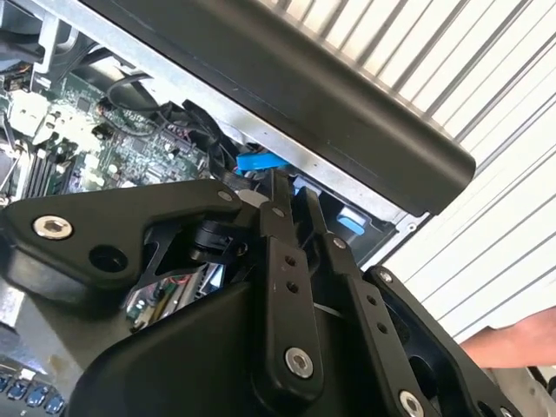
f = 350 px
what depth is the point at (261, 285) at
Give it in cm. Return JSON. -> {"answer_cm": 8.6}
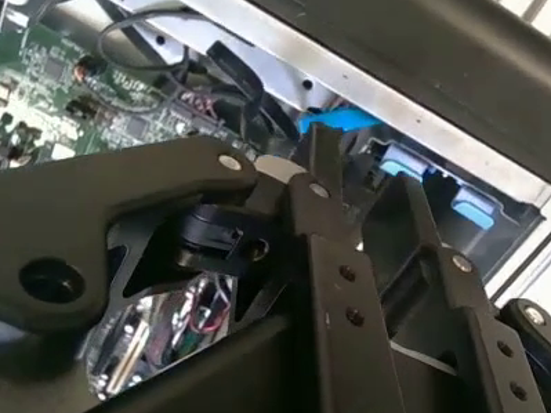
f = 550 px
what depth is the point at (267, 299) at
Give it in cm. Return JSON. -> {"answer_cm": 10.7}
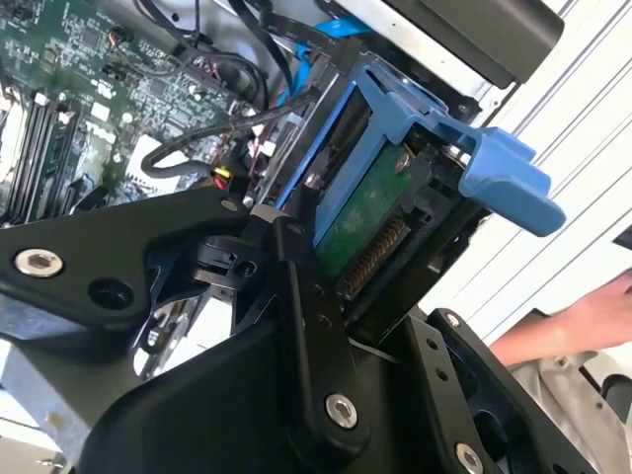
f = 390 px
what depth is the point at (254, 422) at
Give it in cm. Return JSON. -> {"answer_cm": 6.4}
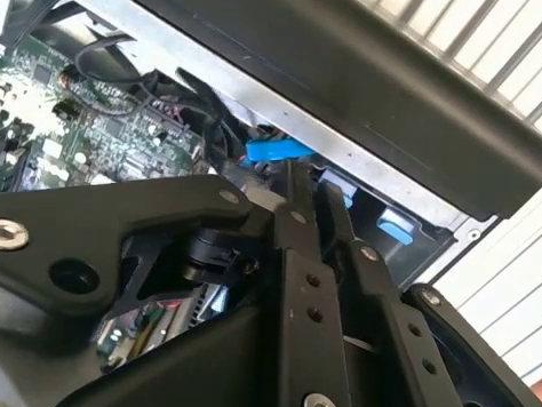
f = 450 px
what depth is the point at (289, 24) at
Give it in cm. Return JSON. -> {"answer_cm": 14.9}
